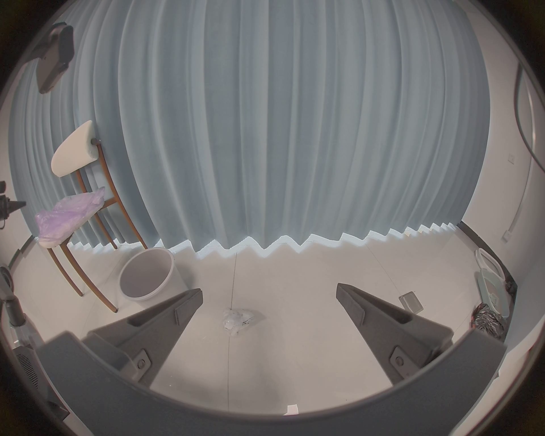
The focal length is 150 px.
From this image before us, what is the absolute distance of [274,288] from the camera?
607 millimetres

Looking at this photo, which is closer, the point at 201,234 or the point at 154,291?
the point at 154,291

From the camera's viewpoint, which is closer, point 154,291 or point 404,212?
point 154,291

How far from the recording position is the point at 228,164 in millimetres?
551

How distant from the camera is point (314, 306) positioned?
52.9 cm

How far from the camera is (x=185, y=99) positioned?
0.417m

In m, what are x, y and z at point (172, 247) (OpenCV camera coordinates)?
(-0.607, 0.174, 0.784)

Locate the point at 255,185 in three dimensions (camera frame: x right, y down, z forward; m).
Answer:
(-0.069, -0.138, 0.596)

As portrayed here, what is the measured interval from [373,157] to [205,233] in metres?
0.909

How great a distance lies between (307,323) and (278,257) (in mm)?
358

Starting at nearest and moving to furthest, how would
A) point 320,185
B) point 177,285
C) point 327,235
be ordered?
1. point 177,285
2. point 320,185
3. point 327,235

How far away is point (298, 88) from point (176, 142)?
504 mm

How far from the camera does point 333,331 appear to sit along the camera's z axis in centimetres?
43.5

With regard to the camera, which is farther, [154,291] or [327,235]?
[327,235]

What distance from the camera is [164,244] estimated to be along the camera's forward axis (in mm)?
718

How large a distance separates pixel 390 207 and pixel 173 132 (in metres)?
1.140

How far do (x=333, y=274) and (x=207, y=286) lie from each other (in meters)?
0.592

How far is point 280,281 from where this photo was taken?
24.98 inches

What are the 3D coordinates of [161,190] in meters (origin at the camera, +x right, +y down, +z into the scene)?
(-0.541, -0.140, 0.603)

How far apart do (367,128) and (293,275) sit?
0.719 meters

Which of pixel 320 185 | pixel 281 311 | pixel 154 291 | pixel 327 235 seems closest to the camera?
pixel 154 291

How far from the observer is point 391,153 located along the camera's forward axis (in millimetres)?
528

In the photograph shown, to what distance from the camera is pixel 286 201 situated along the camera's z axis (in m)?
0.678
